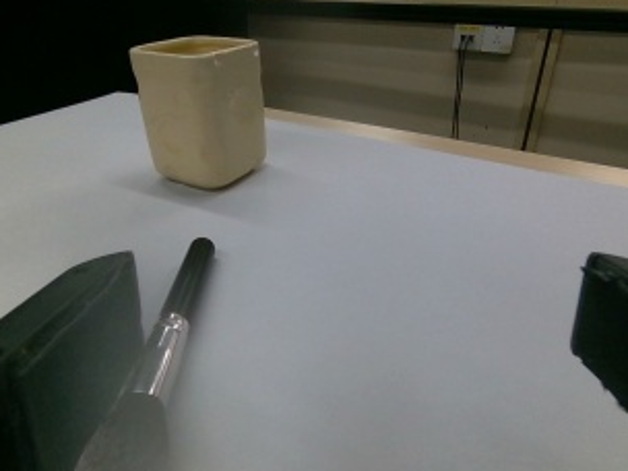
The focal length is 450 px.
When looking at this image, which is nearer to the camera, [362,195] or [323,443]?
[323,443]

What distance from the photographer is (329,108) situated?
5.535ft

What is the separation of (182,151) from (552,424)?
306mm

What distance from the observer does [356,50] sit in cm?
153.1

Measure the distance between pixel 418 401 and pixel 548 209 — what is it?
0.703 feet

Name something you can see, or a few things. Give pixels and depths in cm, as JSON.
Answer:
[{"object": "cup", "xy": [199, 108], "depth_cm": 33.3}, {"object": "makeup brush", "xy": [170, 321], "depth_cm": 21.8}]

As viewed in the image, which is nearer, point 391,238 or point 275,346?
point 275,346

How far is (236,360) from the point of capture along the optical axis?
0.217 metres

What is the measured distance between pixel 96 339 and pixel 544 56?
1.491 meters

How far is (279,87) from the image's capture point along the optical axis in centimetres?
175.3

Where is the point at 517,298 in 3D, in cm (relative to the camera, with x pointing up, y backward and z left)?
(-3.5, -25.0, -11.4)

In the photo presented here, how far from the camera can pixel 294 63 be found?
65.82 inches

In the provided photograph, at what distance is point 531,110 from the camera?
136.0 cm

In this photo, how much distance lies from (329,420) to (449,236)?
0.167 meters

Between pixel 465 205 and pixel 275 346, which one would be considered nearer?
pixel 275 346

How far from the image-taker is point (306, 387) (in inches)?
7.96

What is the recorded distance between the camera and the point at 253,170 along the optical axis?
1.348 feet

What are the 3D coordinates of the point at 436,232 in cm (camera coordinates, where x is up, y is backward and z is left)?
(0.2, -31.1, -8.5)
